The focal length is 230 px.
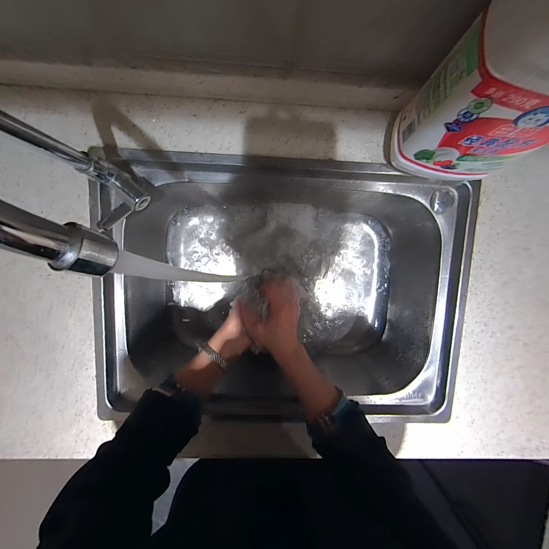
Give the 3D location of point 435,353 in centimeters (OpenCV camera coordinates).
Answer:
(27.8, 13.6, 40.4)

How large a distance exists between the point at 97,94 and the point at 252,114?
21.9cm

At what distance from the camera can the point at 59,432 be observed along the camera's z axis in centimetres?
37.5

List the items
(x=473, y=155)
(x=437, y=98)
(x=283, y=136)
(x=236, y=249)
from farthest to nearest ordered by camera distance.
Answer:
(x=236, y=249) → (x=283, y=136) → (x=473, y=155) → (x=437, y=98)

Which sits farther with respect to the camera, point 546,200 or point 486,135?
point 546,200

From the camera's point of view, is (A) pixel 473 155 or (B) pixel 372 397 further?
(B) pixel 372 397

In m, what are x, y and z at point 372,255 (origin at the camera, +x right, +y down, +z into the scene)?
(0.223, -0.043, 0.530)

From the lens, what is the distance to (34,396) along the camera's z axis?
370 millimetres

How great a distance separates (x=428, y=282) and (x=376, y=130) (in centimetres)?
26.9

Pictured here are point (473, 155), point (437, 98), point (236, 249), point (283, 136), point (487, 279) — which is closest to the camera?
point (437, 98)

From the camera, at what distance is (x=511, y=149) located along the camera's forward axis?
257 mm

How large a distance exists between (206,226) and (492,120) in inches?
18.37

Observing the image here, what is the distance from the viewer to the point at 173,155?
0.339 metres

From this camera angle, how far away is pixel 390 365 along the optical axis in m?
0.463

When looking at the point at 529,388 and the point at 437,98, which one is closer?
the point at 437,98

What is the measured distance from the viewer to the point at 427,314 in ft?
1.373

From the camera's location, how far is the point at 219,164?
341mm

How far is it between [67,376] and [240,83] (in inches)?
19.92

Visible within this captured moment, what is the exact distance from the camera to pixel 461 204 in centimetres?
37.3

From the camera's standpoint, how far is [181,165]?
0.347m

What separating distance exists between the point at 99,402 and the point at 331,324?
17.95 inches

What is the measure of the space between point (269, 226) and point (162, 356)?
0.343 m

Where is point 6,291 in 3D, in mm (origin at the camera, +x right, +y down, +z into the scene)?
(-404, 26, 350)
